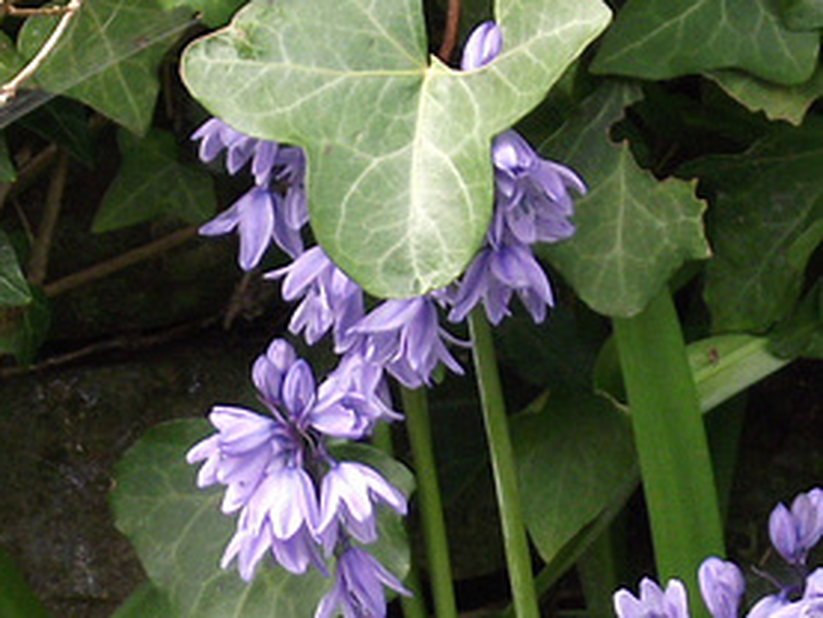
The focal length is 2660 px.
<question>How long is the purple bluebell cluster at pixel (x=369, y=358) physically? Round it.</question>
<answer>roughly 13 cm</answer>
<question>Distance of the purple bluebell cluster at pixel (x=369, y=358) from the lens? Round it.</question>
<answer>roughly 58 cm</answer>
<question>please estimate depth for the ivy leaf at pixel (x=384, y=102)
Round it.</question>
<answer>roughly 58 cm</answer>
